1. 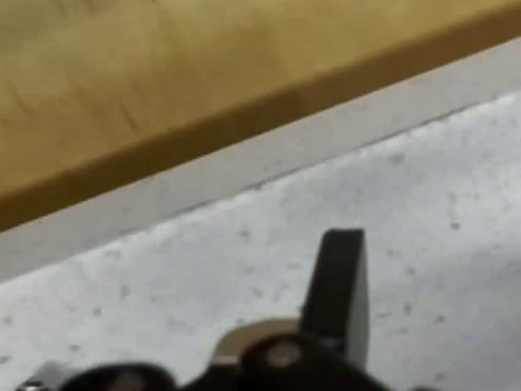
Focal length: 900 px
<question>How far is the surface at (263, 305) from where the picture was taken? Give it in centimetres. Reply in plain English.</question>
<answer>The depth is 21.4 cm.</answer>
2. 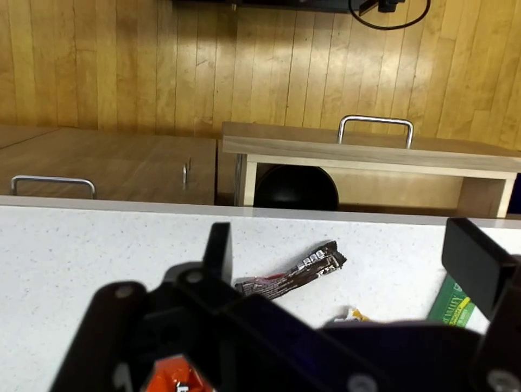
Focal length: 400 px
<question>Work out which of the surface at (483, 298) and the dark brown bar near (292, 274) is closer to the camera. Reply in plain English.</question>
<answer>The closer one is the surface at (483, 298).</answer>
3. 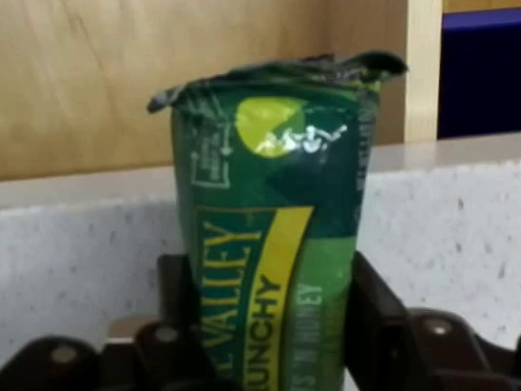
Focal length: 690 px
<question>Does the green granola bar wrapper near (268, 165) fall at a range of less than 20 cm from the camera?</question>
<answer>Yep</answer>
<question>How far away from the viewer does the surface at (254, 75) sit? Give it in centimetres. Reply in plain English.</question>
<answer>Roughly 14.1 cm from the viewpoint.</answer>
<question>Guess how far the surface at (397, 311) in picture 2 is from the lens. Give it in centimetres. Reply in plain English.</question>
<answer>Depth: 50.0 cm.</answer>
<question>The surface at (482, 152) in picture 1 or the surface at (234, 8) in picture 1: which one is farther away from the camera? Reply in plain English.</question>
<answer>The surface at (234, 8) in picture 1 sits farther back.</answer>
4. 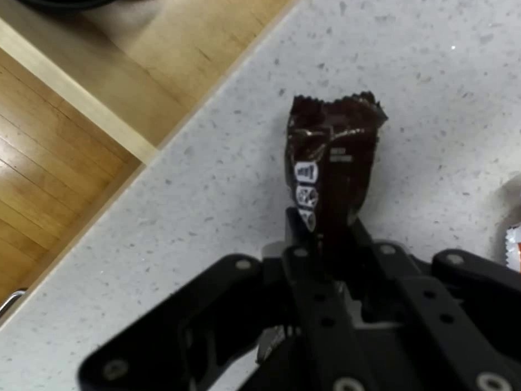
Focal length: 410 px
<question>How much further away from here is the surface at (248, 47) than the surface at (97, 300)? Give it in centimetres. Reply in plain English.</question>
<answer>The surface at (248, 47) is farther by 9.0 cm.</answer>
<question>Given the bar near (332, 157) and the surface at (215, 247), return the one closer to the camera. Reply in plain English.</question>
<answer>The bar near (332, 157) is closest.</answer>
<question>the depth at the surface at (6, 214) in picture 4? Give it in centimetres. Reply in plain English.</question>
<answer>About 116.6 cm.</answer>
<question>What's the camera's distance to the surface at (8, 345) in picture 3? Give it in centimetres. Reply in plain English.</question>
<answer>Estimated at 19.2 cm.</answer>
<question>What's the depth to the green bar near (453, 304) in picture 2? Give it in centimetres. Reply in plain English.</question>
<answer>I'd say 48.4 cm.</answer>
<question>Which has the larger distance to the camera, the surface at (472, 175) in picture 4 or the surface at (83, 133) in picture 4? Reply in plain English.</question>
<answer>The surface at (83, 133) in picture 4 is the more distant one.</answer>
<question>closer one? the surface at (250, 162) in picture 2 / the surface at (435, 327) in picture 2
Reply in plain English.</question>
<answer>The surface at (435, 327) in picture 2, it seems.</answer>
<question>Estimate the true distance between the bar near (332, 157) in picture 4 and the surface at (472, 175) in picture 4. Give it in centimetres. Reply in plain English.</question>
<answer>They're about 7.1 cm apart.</answer>
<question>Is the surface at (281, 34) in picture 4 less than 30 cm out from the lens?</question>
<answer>Yep</answer>
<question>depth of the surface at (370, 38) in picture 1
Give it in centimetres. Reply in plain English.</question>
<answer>33.9 cm or so.</answer>
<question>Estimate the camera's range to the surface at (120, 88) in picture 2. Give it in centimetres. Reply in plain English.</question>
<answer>Its depth is about 119.4 cm.</answer>
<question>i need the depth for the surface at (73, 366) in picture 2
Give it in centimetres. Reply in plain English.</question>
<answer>About 8.1 cm.</answer>
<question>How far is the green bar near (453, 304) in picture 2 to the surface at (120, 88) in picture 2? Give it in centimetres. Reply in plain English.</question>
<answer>I'd say 106.9 cm.</answer>
